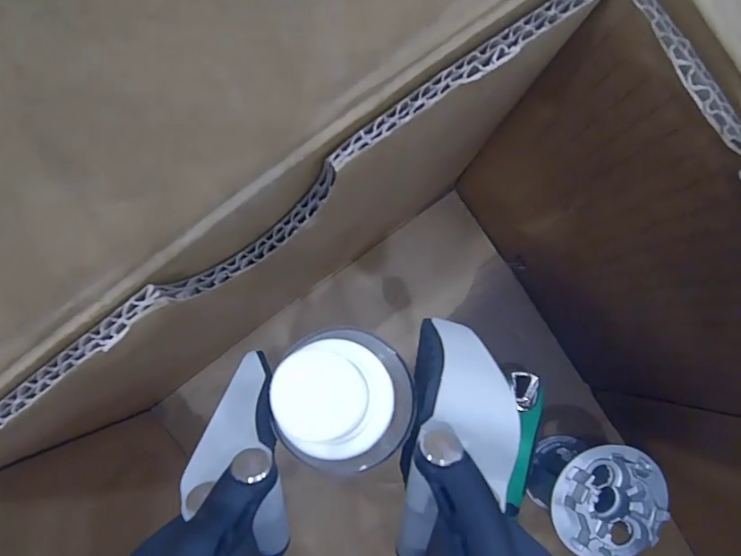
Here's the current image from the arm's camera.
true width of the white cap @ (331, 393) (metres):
0.027
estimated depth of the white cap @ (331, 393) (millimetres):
95
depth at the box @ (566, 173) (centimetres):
16.6
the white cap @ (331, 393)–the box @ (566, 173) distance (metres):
0.134
